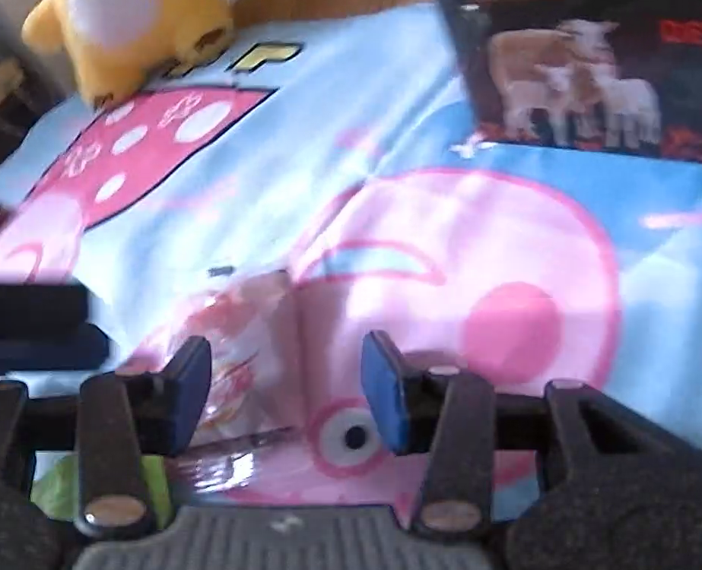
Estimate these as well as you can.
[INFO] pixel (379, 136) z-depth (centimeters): 24.3
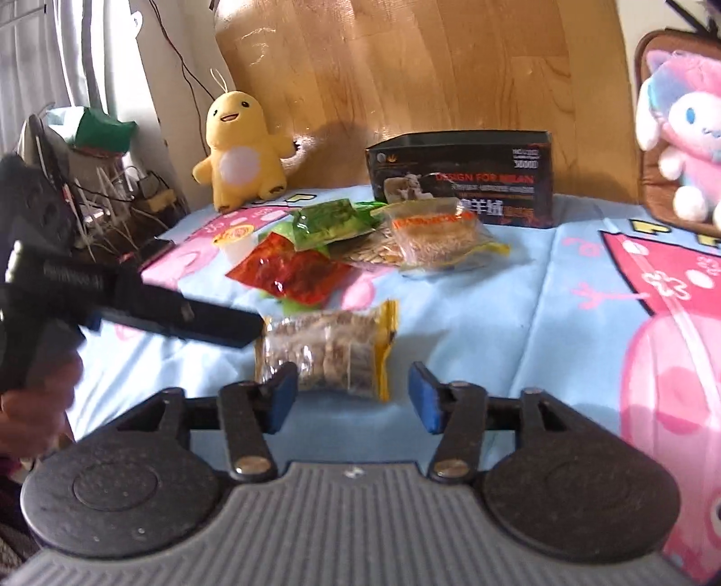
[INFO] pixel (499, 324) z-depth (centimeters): 19.1
